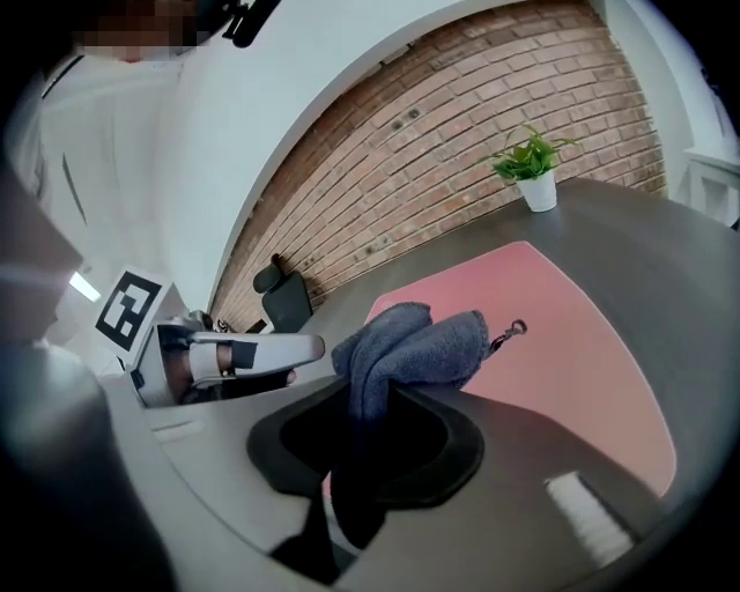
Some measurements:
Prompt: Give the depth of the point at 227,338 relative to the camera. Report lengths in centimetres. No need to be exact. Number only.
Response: 10

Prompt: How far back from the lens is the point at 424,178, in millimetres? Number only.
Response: 561

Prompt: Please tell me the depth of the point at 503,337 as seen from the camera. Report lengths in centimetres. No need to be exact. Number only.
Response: 18

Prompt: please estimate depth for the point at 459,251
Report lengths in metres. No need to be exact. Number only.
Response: 0.45

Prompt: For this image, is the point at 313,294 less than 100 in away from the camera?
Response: Yes

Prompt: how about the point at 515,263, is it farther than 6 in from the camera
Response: Yes

